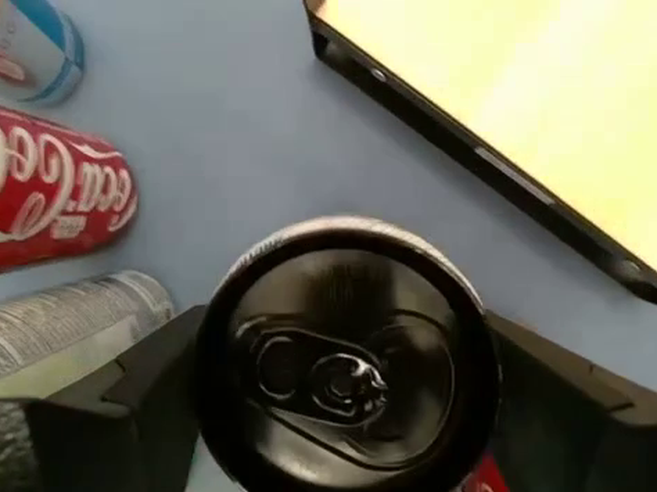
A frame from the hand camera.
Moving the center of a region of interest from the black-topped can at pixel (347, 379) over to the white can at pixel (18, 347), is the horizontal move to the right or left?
left
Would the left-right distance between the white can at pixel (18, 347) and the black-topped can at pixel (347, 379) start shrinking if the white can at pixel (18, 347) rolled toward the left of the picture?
no
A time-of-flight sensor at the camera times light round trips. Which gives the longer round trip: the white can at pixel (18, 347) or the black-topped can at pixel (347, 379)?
the white can
